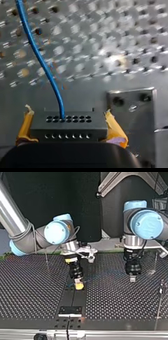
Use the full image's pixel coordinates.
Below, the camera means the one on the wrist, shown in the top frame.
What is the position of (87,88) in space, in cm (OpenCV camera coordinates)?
(0.4, 0.5, 22.8)

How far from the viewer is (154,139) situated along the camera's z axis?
25.0cm

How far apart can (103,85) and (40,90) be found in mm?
69

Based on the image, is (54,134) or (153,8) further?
(153,8)

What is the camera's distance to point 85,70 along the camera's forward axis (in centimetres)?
22.5

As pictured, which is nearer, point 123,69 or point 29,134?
point 29,134

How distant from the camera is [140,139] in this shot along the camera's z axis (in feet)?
0.810

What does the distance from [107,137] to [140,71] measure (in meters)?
0.142

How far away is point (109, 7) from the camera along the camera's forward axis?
0.719 feet

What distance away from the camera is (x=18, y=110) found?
0.218 m

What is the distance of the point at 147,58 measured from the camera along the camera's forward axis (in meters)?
0.236

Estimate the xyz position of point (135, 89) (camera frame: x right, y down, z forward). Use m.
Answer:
(0.056, 0.006, 0.238)

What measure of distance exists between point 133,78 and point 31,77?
110mm

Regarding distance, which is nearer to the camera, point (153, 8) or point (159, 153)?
point (153, 8)

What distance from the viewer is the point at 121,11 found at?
22.2 cm

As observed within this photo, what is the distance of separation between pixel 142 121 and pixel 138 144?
0.091 ft

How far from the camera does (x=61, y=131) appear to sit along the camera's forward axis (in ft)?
0.344

